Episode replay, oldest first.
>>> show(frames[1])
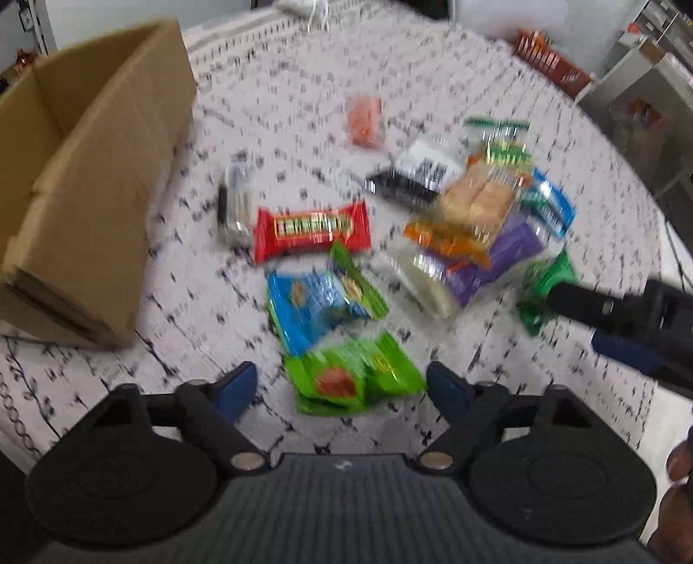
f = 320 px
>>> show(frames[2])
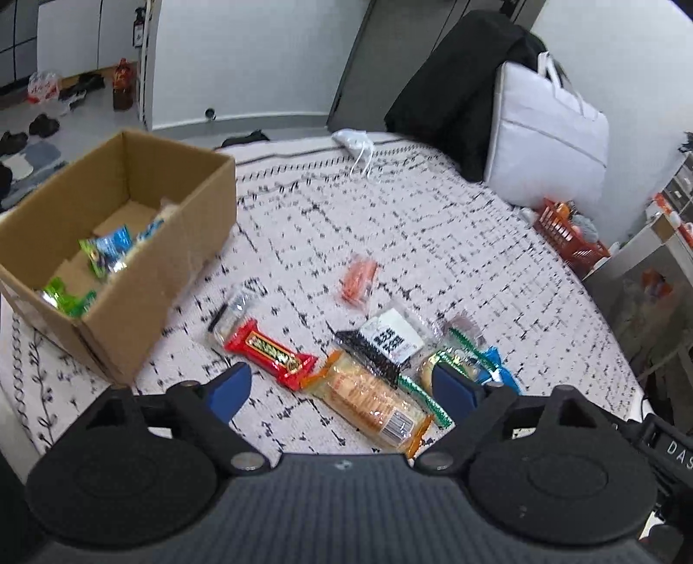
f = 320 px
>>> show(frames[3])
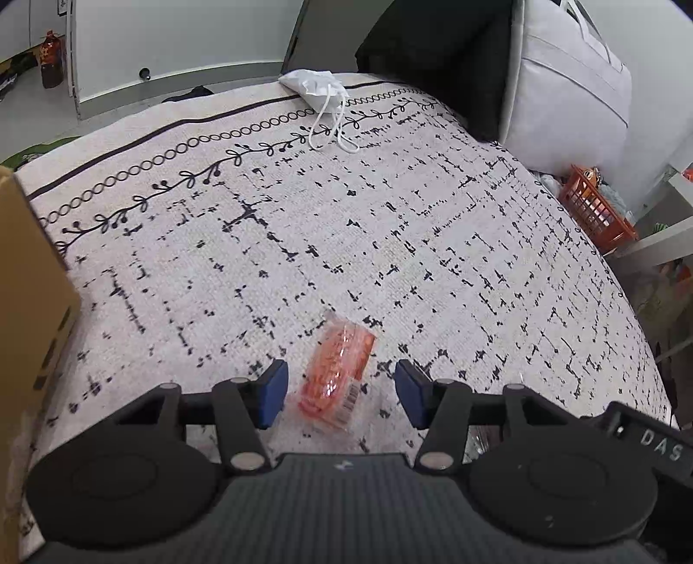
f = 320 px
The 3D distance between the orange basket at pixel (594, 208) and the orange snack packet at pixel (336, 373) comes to 44.5 centimetres.
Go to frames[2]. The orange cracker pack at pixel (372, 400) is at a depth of 23.4 centimetres.
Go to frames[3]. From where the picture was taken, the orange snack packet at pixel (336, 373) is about 16.0 centimetres away.
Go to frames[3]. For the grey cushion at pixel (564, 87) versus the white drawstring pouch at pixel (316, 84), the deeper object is the grey cushion.
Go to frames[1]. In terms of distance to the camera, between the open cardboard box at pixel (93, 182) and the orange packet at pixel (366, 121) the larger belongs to the orange packet.
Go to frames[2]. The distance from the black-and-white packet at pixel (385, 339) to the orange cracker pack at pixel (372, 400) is 6.1 centimetres.
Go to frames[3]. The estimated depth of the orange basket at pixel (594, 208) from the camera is 35.1 centimetres.
